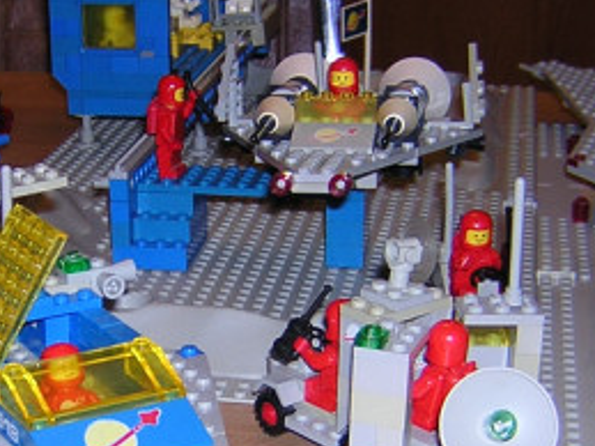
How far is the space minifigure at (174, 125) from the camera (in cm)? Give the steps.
Endpoints: (177, 72), (160, 178)
Real size ≈ 4.6 cm
Size in the image = √((177 - 160)² + (178 - 72)²) = 107 px
Focal length ≈ 1530 px
Distance = focal length · real size / size in the image = 1530 · 4.6 / 107 = 65.8 cm
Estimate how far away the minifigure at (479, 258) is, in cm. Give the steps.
Endpoints: (467, 211), (476, 291)
Real size ≈ 3.0 cm
Size in the image = √((476 - 467)² + (291 - 211)²) = 81 px
Distance = focal length · real size / size in the image = 1530 · 3.0 / 81 = 56.7 cm
